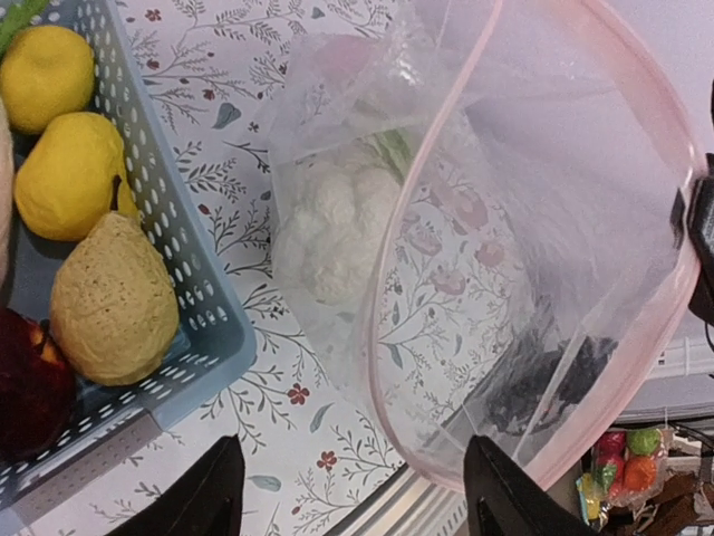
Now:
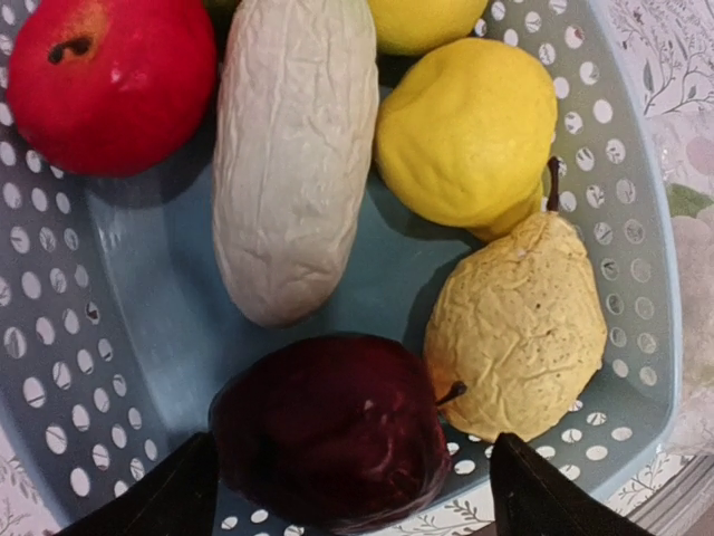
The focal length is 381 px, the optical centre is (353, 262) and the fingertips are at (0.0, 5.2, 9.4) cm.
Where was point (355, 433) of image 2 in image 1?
out of view
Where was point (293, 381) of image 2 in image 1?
out of view
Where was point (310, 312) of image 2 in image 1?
out of view
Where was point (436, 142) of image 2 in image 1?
[27, 184]
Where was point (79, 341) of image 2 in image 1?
out of view
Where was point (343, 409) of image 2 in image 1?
out of view
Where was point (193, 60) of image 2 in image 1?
out of view
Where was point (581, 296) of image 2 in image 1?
[122, 257]
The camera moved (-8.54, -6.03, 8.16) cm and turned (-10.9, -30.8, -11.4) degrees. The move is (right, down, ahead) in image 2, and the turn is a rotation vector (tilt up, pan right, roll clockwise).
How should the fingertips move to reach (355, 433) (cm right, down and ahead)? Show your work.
Same point in image 1: out of view, so can't triangulate
Depth by eye ≈ 9.3 cm
Right of the camera ≈ 0.1 cm
Down from the camera ≈ 4.5 cm
From the fingertips = (right, down, depth) - fingertips = (0.1, 4.5, 9.3) - (0.0, 5.2, 9.4) = (0.1, -0.7, -0.1) cm
Is that point where the fingertips would close? yes
